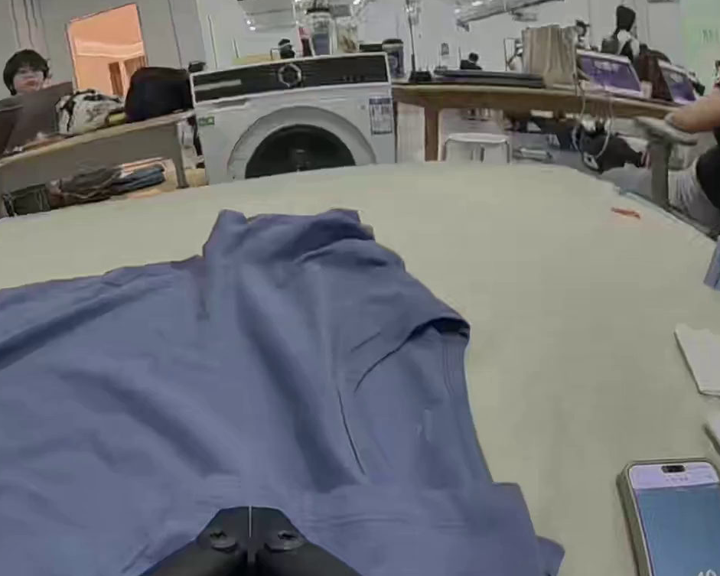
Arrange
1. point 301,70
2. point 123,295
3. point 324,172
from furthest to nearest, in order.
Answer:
point 301,70
point 324,172
point 123,295

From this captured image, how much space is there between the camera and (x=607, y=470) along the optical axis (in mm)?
215

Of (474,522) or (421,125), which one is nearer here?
(474,522)

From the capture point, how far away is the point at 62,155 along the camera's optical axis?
1.076 meters

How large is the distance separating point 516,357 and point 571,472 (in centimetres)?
11.1

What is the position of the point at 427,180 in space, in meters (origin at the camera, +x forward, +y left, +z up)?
(0.865, -0.141, 0.215)

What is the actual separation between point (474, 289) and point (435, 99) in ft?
3.312

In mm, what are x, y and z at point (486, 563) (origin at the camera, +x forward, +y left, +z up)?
(157, -60, -112)

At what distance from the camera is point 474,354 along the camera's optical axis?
1.051 feet

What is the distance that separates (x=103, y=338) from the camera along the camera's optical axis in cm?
32.2

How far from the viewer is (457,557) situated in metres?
0.162

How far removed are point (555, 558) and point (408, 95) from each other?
1274mm

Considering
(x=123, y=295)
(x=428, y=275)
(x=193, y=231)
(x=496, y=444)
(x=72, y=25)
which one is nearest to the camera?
(x=496, y=444)

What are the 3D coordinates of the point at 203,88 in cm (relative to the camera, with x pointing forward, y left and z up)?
(114.2, 43.0, 60.1)

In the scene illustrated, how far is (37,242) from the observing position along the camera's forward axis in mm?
658

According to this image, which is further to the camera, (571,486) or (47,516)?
(571,486)

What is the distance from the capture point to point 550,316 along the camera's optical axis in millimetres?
368

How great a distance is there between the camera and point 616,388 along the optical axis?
278 millimetres

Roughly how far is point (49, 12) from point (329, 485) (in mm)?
7151

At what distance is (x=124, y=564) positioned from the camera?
0.150 m

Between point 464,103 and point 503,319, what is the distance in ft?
3.586

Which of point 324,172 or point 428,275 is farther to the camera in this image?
point 324,172

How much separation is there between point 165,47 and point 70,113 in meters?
5.055
